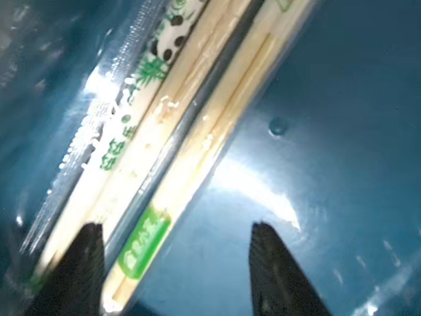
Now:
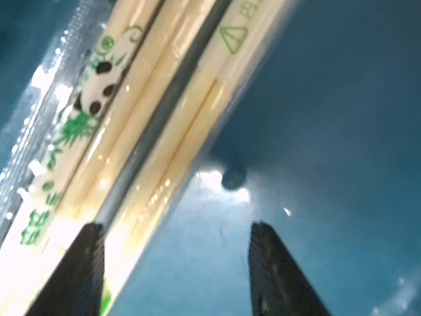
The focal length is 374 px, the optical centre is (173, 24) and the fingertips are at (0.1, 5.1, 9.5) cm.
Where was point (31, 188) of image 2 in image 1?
[112, 120]
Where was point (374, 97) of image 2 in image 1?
[403, 60]
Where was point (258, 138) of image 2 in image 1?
[300, 92]
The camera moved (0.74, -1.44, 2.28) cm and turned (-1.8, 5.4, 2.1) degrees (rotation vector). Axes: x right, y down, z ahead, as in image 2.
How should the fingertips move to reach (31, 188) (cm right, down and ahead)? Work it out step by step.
In image 1: (112, 120)
Lens distortion: small
Corrected for the turn = (112, 120) rotated by (1.8, -5.4, -2.1) degrees = (79, 112)
Parallax in y = 112 - 188 = -76 px
Pixels from centre = 112 - 24 = 88 px
Depth = (focal length * move down - pixels from centre * move ahead) / parallax = (374 * (-1.44) - 88 * 2.28) / (-76) = (-538.56 - 200.64) / (-76) = -739.2 / (-76) = 9.7 cm
Right of the camera: about -3.7 cm
Down from the camera: about 4.0 cm
From the fingertips = (right, down, depth) - fingertips = (-3.7, 4.0, 9.7) - (0.1, 5.1, 9.5) = (-3.8, -1.1, 0.2) cm
If I closed now, would that point be between the fingertips? maybe
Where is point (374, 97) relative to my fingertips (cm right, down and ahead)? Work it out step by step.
In image 1: (403, 60)
Lens distortion: small
Corrected for the turn = (403, 60) rotated by (1.8, -5.4, -2.1) degrees = (357, 39)
Parallax in y = 39 - 97 = -58 px
Pixels from centre = 39 - 24 = 15 px
Depth = (focal length * move down - pixels from centre * move ahead) / parallax = (374 * (-1.44) - 15 * 2.28) / (-58) = (-538.56 - 34.2) / (-58) = -572.76 / (-58) = 9.9 cm
Right of the camera = (x - centre x) * depth / focal length = (374 - 173) * 9.9 / 374 = 5.3 cm
Down from the camera = (y - centre y) * depth / focal length = (97 - 24) * 9.9 / 374 = 1.9 cm
From the fingertips = (right, down, depth) - fingertips = (5.3, 1.9, 9.9) - (0.1, 5.1, 9.5) = (5.2, -3.2, 0.4) cm
If I closed now, would that point be between the fingertips? no
